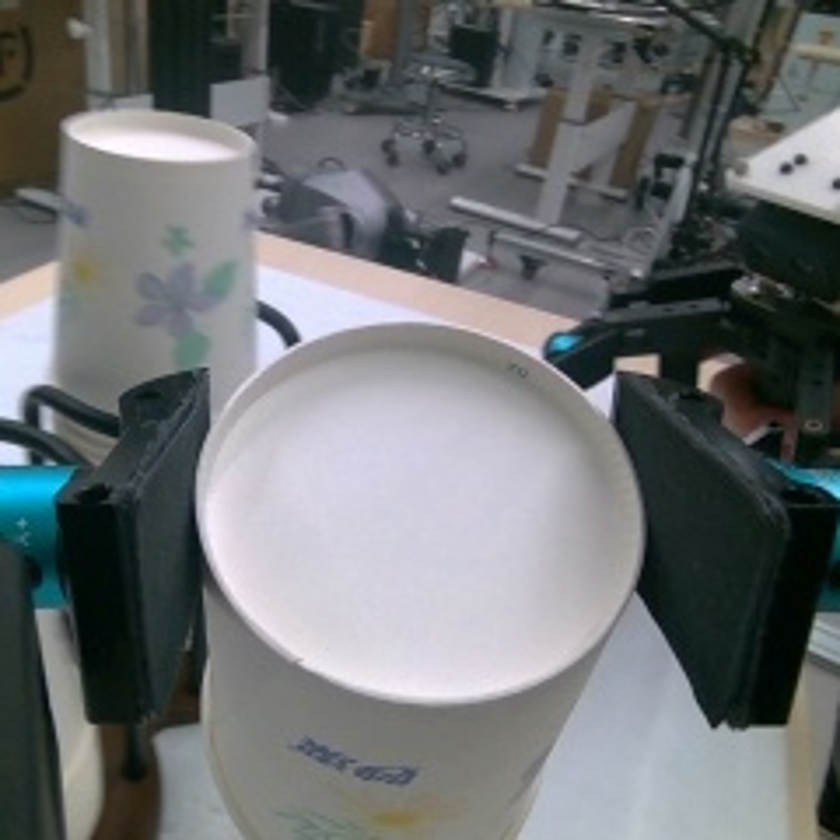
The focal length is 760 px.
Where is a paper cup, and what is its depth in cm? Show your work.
Position in the image: (421, 505)
Edge pixels: (208, 582), (631, 582)
Size in the image = 631 - 208 = 423 px
Real size ≈ 4.7 cm
Depth = focal length · real size / size in the image = 760 · 4.7 / 423 = 8.4 cm
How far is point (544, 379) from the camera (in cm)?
9.9
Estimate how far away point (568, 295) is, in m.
2.387
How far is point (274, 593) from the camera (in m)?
0.082
